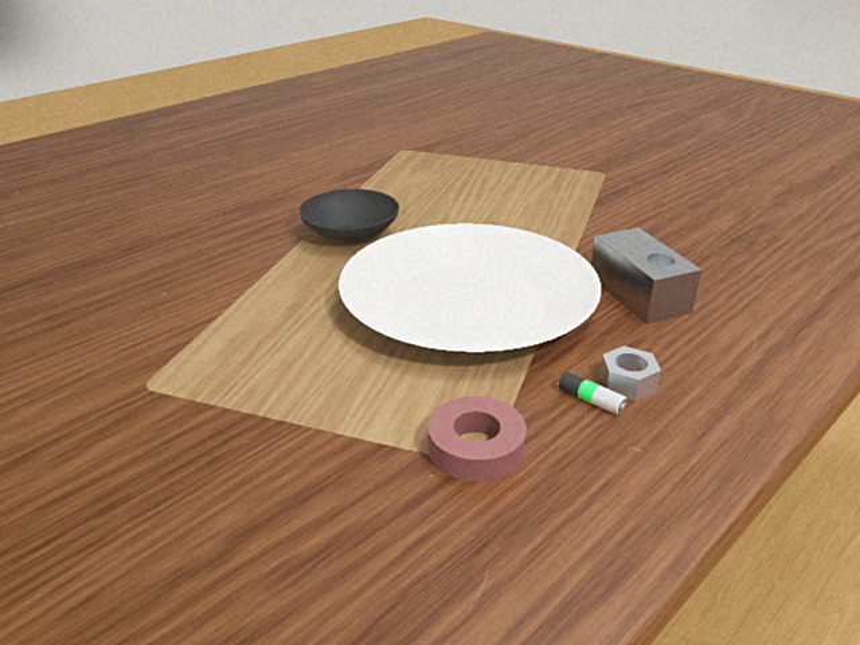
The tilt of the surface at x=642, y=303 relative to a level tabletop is 89°.
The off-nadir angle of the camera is 58°.
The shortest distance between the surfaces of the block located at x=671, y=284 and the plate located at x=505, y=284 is 14 mm.
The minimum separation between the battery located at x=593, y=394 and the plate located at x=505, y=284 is 30 mm.
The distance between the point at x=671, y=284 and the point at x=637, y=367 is 99 mm.
